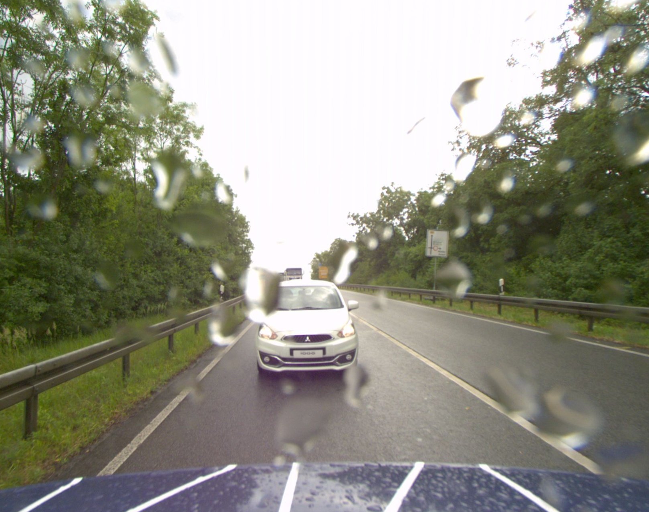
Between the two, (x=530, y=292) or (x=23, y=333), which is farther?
(x=530, y=292)

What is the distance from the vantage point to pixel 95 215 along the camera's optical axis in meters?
11.0

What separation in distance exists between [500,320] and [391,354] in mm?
6311

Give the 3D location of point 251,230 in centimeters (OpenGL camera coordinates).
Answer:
(-1063, 351, -5131)

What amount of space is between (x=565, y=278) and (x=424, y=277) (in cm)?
1886

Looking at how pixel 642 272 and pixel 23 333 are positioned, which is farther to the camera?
pixel 642 272

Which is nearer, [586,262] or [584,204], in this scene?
[586,262]

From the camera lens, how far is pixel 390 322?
12.7m

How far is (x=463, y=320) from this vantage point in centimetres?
1284

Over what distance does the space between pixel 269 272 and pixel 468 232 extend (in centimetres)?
5073

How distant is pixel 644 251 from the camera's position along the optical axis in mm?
11703

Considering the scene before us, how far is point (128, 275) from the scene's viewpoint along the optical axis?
12.6 m

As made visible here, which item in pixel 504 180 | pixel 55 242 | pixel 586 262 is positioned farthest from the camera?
pixel 504 180

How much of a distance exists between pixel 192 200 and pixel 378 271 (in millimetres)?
31182

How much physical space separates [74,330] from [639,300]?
15.7m

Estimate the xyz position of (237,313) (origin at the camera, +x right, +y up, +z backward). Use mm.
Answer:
(-3774, -2447, -15153)

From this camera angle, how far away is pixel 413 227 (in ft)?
156

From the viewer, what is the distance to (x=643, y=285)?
10.5 m

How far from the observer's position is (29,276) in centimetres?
779

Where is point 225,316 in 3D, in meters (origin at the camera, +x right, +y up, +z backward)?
(-3.70, -2.24, -13.08)

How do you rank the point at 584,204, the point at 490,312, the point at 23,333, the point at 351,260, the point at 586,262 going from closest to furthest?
the point at 23,333 < the point at 586,262 < the point at 584,204 < the point at 490,312 < the point at 351,260

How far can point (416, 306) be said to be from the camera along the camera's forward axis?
60.9 ft

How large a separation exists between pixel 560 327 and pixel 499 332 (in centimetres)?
230
